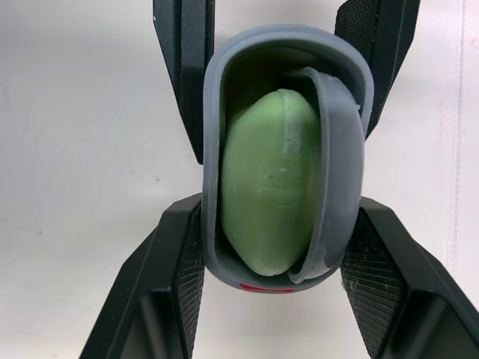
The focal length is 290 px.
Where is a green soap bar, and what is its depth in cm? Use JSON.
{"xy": [273, 180], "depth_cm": 6.3}
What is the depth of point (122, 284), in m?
0.061
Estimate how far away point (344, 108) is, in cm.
6.1
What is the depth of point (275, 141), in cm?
6.3
